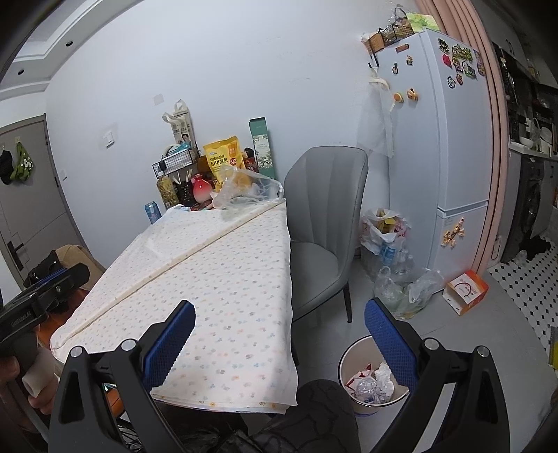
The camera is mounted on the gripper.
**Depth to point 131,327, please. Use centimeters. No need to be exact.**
37 centimeters

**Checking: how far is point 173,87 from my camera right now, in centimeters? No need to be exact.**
94 centimeters

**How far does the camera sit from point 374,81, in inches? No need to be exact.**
34 inches

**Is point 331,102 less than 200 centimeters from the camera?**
yes

